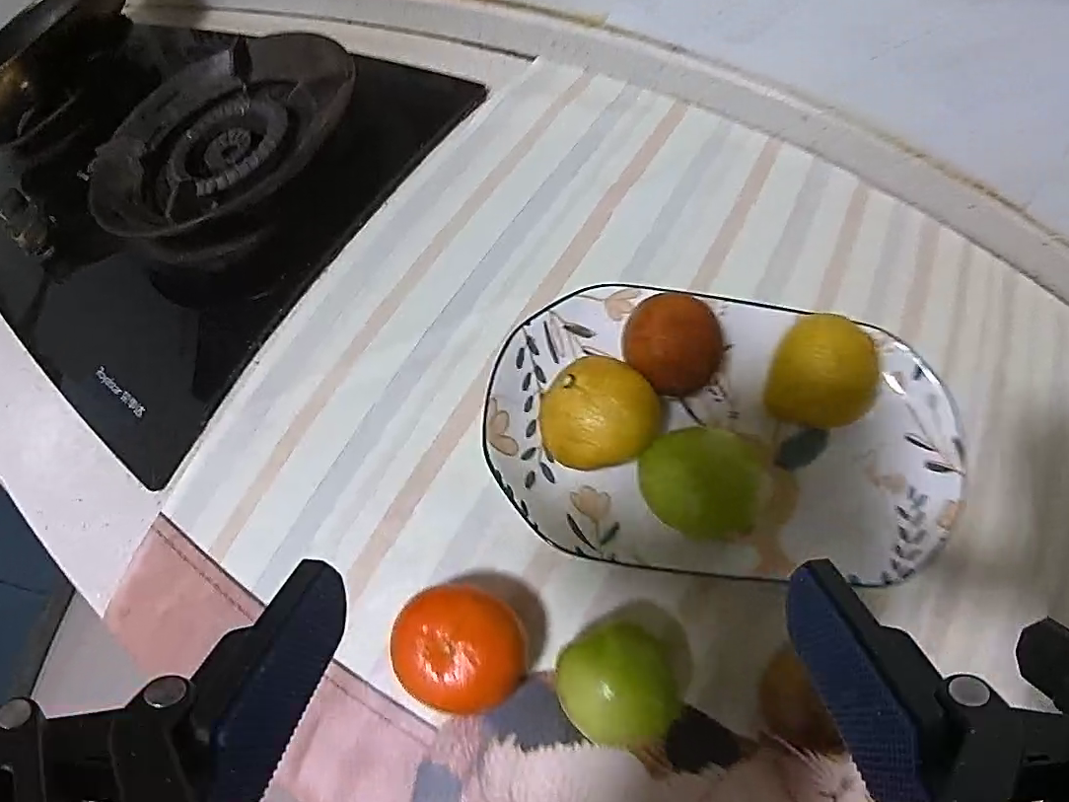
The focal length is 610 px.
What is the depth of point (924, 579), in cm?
29.7
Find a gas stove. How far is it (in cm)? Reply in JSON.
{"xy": [226, 145], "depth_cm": 42.3}
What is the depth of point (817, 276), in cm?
38.0
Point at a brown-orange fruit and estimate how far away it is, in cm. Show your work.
Pixel: (670, 336)
Edge pixels: (638, 307), (712, 376)
Apparent size = sqrt((712 - 638)**2 + (376 - 307)**2) = 101 px
Real size ~ 5.2 cm
Distance = focal length * real size / apparent size = 610 * 5.2 / 101 = 31.4 cm
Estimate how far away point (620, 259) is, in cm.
38.5
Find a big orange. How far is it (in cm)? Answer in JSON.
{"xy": [457, 644], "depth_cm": 24.5}
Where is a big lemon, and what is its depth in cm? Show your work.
Pixel: (599, 416)
Edge pixels: (554, 459), (639, 374)
Apparent size = sqrt((639 - 554)**2 + (459 - 374)**2) = 120 px
Real size ~ 5.7 cm
Distance = focal length * real size / apparent size = 610 * 5.7 / 120 = 29.0 cm
